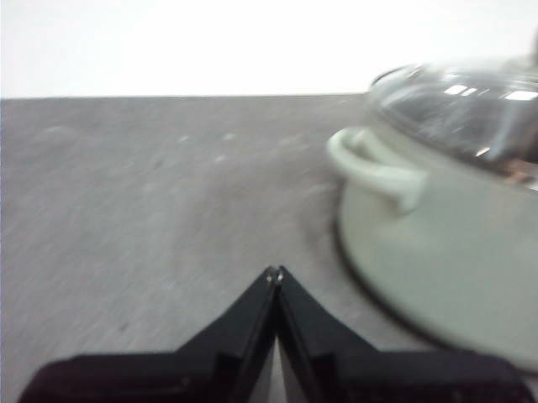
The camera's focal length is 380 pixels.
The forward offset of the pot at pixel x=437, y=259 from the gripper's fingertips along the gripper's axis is 8 centimeters.
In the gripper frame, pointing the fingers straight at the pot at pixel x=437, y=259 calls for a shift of 10 centimeters right and 4 centimeters down.
